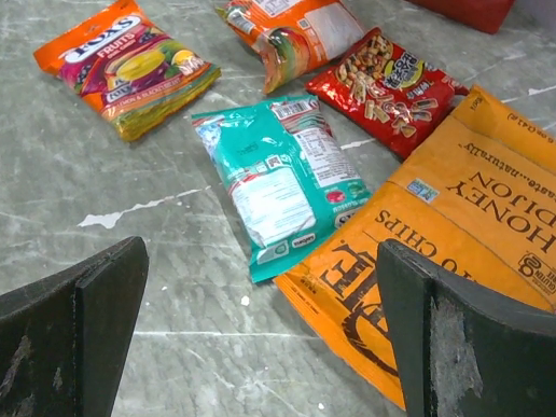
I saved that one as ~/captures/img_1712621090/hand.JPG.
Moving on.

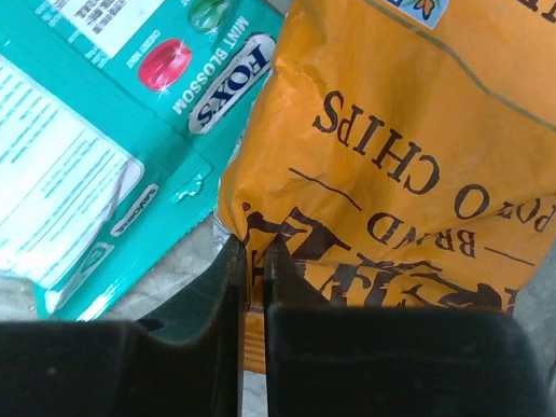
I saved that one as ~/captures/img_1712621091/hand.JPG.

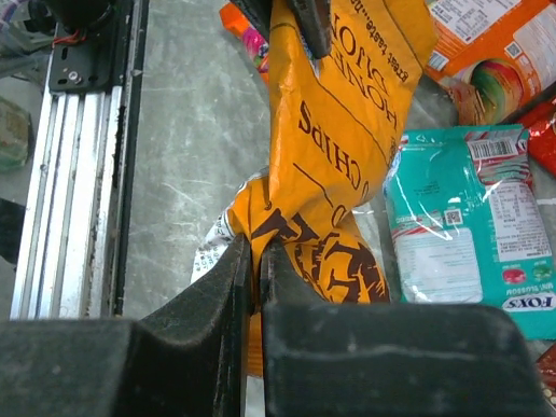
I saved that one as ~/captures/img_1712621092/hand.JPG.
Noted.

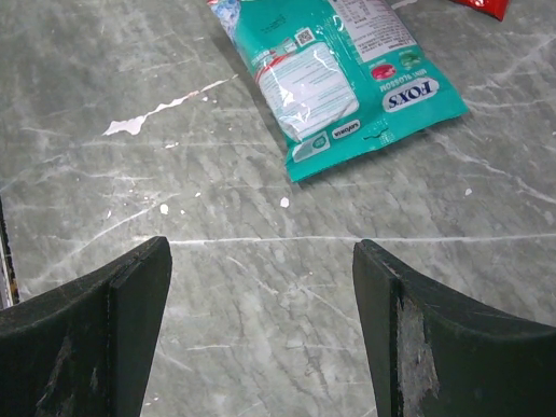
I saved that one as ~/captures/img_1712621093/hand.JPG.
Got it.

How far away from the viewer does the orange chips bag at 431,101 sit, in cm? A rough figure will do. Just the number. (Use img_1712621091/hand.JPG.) 13
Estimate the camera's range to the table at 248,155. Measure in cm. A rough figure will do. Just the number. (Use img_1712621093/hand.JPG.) 33
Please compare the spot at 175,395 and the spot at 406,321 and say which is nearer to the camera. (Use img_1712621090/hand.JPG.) spot at 406,321
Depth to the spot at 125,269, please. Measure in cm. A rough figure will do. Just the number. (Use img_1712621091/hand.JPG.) 15
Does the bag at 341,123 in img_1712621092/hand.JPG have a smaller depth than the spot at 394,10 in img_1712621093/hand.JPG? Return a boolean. true
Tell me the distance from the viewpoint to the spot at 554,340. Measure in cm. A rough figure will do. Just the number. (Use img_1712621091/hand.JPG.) 25
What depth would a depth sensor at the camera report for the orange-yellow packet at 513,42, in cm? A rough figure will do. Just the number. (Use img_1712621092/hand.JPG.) 35
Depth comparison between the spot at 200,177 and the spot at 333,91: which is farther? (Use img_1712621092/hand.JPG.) spot at 200,177
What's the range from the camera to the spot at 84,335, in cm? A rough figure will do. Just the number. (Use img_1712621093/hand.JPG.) 8
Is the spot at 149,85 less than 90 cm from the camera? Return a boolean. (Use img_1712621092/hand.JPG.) true
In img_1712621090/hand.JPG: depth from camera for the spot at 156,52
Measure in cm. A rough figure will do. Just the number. 45
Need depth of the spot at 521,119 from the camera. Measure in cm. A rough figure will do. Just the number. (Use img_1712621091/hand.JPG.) 13
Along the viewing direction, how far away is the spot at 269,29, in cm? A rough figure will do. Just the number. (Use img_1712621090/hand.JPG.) 46
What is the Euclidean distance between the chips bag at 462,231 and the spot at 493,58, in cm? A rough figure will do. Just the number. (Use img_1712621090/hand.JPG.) 29
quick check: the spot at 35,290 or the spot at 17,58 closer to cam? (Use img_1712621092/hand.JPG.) spot at 35,290
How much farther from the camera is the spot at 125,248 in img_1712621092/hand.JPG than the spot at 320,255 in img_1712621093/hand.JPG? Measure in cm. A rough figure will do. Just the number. 9
